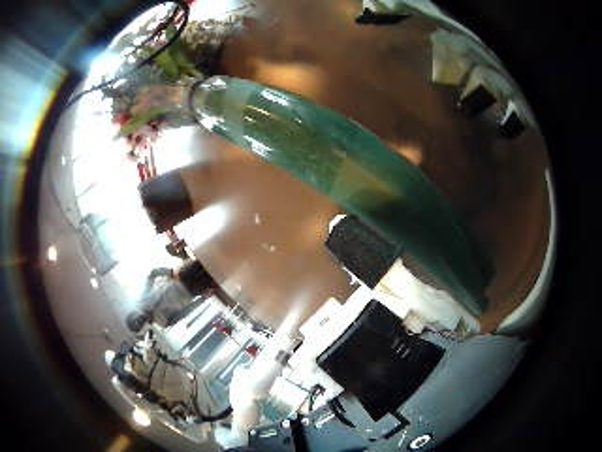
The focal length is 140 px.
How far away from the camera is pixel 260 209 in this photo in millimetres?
140

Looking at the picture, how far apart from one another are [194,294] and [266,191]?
5.791ft

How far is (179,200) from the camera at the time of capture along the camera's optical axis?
0.231 meters

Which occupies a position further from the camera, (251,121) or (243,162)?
(243,162)

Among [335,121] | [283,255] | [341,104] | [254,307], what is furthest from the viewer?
[254,307]

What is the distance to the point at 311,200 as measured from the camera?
0.104 meters

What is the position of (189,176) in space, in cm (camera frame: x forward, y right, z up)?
(20.4, -18.7, 8.1)

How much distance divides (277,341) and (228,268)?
1.040ft

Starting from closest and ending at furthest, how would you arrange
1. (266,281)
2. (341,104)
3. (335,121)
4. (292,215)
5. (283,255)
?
(335,121) < (341,104) < (292,215) < (283,255) < (266,281)

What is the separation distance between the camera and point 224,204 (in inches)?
6.84

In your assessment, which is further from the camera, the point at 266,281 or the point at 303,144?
the point at 266,281

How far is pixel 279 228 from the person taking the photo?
138 millimetres

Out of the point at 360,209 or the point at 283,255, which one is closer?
the point at 360,209

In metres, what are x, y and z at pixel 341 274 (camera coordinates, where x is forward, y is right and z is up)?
(0.122, 0.041, -0.047)

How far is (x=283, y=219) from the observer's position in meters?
0.129

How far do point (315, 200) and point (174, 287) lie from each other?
1654mm

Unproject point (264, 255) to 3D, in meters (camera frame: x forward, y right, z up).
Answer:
(0.179, -0.041, -0.042)

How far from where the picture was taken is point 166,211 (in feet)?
0.696

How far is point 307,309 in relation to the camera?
0.636 ft

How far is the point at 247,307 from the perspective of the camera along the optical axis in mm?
419

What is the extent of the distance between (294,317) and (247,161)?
26.8 cm

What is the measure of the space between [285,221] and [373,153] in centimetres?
9.8

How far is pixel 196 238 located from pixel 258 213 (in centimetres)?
31.7
